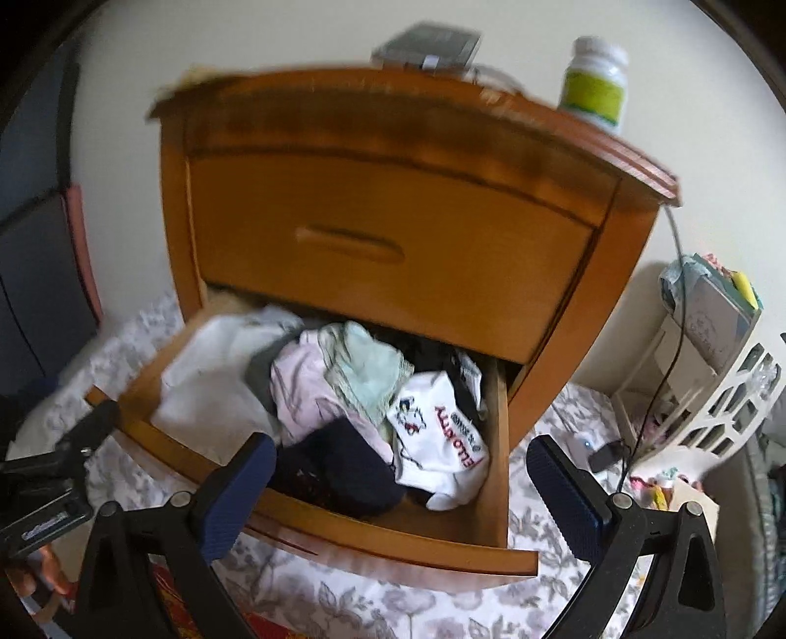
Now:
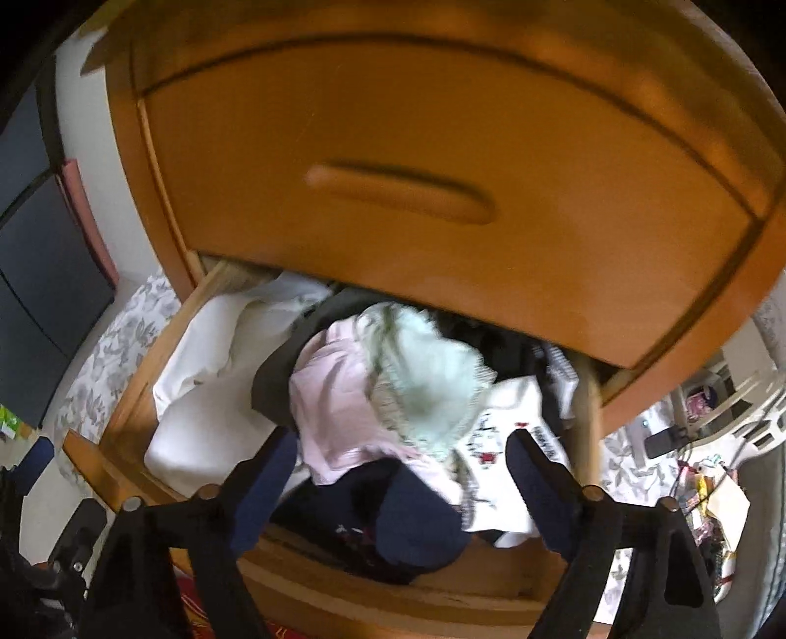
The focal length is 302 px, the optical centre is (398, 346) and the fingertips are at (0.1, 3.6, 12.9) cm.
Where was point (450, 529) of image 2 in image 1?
[385, 477]
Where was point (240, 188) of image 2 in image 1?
[249, 237]
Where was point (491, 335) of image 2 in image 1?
[413, 344]
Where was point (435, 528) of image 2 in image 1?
[373, 475]
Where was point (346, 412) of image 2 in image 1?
[310, 388]
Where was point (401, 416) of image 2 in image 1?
[347, 390]
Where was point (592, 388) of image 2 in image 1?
[500, 386]
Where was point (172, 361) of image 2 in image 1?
[179, 358]
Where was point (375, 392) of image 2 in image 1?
[330, 375]
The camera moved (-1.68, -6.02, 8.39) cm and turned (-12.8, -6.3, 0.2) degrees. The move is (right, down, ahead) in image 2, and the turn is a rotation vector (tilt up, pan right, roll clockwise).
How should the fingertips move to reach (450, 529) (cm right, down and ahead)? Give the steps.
Same point in image 1: (385, 477)
Lens distortion: too large to triangulate
Estimated depth ~ 16.1 cm
Right of the camera ~ 3.3 cm
Down from the camera ~ 11.3 cm
From the fingertips = (right, down, depth) - fingertips = (3.3, 11.3, 16.1) - (0.1, 3.6, 12.9) = (3.2, 7.7, 3.2) cm
Is that point where the fingertips would close? no
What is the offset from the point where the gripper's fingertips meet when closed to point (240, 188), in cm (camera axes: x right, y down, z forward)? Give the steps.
Same point in image 1: (249, 237)
Lens distortion: large, but it has little effect on this depth
Without the rotation = (249, 237) rotated by (12.8, 6.3, -0.2) degrees = (274, 161)
Shift in x = 274 - 240 = 34 px
Pixels from centre = 274 - 398 = -124 px
Depth = (focal length * move right - pixels from centre * move ahead) / shift = (302 * (-1.68) - (-124) * 8.39) / 34 = (-507.36 - (-1040.36)) / 34 = 533 / 34 = 15.7 cm
Right of the camera ~ -10.3 cm
Down from the camera ~ -10.3 cm
From the fingertips = (right, down, depth) - fingertips = (-10.3, -10.3, 15.7) - (0.1, 3.6, 12.9) = (-10.4, -13.9, 2.8) cm
Is that point where the fingertips would close? no
